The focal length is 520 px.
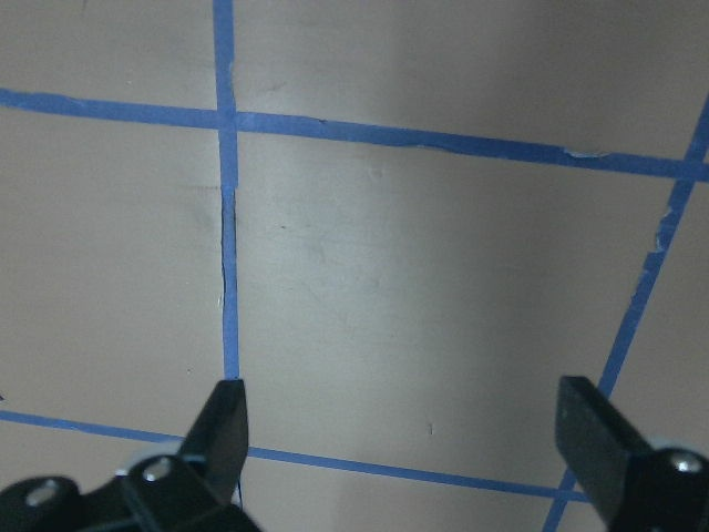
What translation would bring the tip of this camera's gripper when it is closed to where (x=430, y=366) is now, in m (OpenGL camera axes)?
(0.031, -0.026, -0.169)

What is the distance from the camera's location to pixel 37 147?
289 millimetres

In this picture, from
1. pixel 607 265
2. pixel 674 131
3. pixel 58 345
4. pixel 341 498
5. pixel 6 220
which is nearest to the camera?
pixel 674 131

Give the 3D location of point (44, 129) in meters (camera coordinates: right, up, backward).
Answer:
(-0.175, 0.074, -0.284)

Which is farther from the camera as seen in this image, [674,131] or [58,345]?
[58,345]

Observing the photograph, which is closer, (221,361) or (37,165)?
(37,165)

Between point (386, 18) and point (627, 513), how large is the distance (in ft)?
0.750

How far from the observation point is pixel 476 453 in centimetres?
35.7

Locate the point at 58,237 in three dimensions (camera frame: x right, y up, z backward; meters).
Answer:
(-0.185, 0.016, -0.313)

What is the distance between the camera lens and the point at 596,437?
119 millimetres

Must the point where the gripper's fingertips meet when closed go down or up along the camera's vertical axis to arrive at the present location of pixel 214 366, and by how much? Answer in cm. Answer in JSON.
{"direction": "down", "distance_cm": 2.9}

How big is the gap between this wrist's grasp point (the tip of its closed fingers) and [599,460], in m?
0.060

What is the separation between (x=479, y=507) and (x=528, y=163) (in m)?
0.256

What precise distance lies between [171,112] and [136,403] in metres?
0.210

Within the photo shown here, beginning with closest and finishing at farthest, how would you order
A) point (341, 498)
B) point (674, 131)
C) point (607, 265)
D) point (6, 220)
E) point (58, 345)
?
point (674, 131), point (607, 265), point (6, 220), point (58, 345), point (341, 498)

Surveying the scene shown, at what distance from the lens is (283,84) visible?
0.861ft

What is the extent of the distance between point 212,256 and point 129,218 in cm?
5.2

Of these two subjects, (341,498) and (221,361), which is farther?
(341,498)

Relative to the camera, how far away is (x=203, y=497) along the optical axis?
0.087 m

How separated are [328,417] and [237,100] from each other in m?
0.213

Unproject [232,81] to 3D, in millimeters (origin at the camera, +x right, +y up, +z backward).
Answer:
(-67, 93, -264)

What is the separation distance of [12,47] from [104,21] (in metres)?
0.054

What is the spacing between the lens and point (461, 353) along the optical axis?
32.2cm

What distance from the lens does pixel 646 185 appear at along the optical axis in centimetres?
26.8

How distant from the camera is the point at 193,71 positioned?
0.864ft

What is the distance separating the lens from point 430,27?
9.64 inches

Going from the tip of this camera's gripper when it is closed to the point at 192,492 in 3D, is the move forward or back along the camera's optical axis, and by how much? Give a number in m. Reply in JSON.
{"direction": "back", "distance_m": 0.069}
